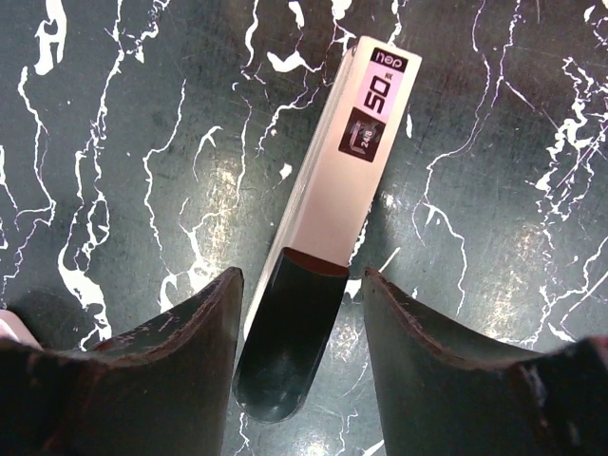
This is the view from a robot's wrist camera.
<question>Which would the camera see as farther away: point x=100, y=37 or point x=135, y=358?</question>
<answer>point x=100, y=37</answer>
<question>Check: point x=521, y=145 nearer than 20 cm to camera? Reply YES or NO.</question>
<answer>YES.</answer>
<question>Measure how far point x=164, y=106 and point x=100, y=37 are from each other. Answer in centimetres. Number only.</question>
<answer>4.1</answer>
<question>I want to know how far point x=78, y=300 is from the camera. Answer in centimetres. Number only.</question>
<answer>19.3</answer>
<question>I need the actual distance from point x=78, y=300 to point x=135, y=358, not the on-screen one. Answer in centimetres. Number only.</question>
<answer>15.7</answer>
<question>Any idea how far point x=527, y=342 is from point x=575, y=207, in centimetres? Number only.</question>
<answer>6.9</answer>
